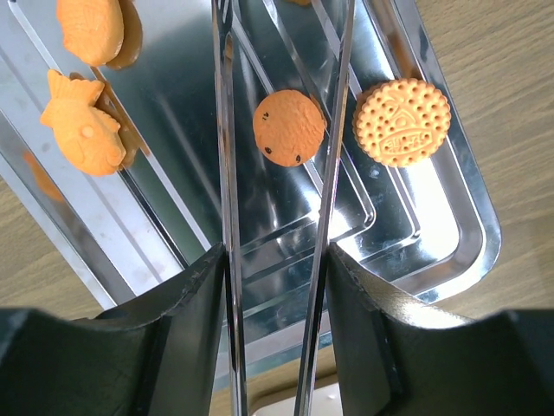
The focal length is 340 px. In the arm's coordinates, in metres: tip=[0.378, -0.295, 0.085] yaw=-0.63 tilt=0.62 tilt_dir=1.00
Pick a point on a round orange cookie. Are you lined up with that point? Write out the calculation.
Round orange cookie: pixel (402, 121)
Where the gripper would land if it went straight down: (282, 208)
Offset right in the image ~ 0.067 m
Offset up in the image ~ 0.055 m
Image right, in the arm's axes = (cos(yaw), sin(yaw)) = (cos(-0.63), sin(-0.63)) = (0.808, -0.589)
Image up, in the arm's axes = (-sin(yaw), cos(yaw)) = (0.589, 0.808)
Move = offset right * image right + offset up * image up = 0.067 * (0.808, -0.589) + 0.055 * (0.589, 0.808) = (0.087, 0.005) m
New position = tip + move = (0.378, -0.295) + (0.087, 0.005) = (0.465, -0.290) m
Length of the move = sqrt(0.087**2 + 0.005**2) = 0.087 m
Lined up (within 0.02 m)? 0.087 >= 0.02, so no
